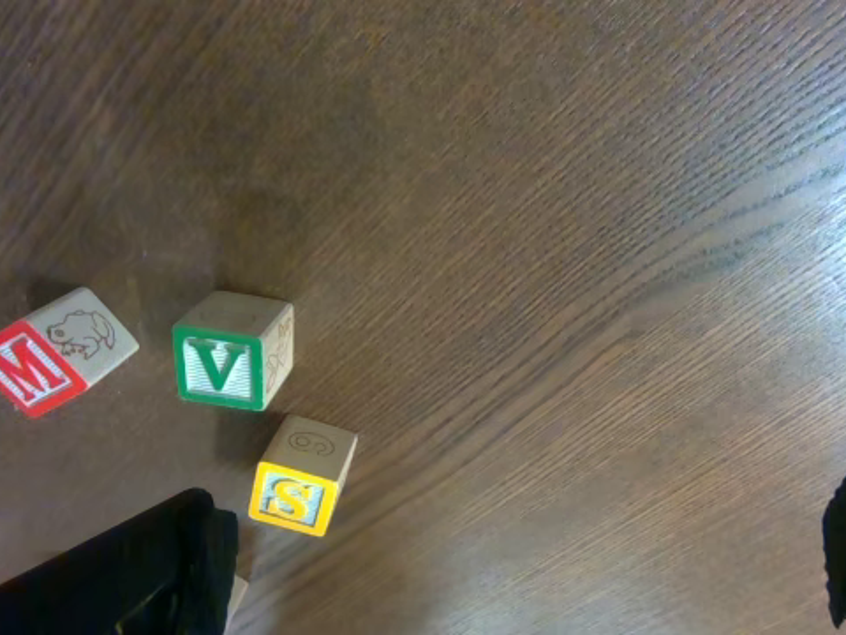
(1) Tapping the cube at [304, 466] on its right side as the camera sees it: will that move the cube at [304, 466] away from the block at [60, 350]?
Solution: No.
(2) If you cut the picture in two and binned the half with the block at [60, 350], which half, right or left, did you bin?
Solution: Left.
(3) In image coordinates where y increases downward, which object has the bigger y value: the cube at [304, 466] or the block at [60, 350]?
Solution: The cube.
(4) If you read the image row by row starting at the top edge, which of the block at [60, 350] or the cube at [304, 466] comes up first?
Solution: The block.
